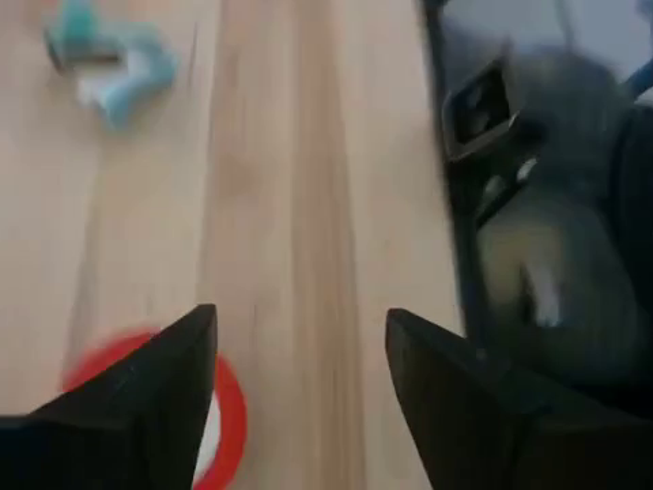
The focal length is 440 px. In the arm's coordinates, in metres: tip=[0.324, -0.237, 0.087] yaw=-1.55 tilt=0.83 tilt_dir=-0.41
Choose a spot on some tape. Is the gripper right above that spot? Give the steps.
Tape: at (225, 417)
Spot straight below the gripper: (206, 367)
Error right in the picture ≈ 0.000 m
Error up in the picture ≈ -0.020 m
Picture right, in the arm's axes = (cos(yaw), sin(yaw)) = (cos(-1.55), sin(-1.55)) = (0.021, -1.000)
Picture up, in the arm's axes = (-sin(yaw), cos(yaw)) = (1.000, 0.021)
Move = error right × picture right + error up × picture up = 0.000 × (0.021, -1.000) + (-0.020) × (1.000, 0.021) = (-0.020, 0.000) m
Target = tip + move = (0.324, -0.237) + (-0.020, 0.000) = (0.304, -0.237) m
Length of the move = √((-0.020)² + 0.000²) = 0.02000 m
Lined up (within 0.02 m)? 0.02000 ≥ 0.02, so no
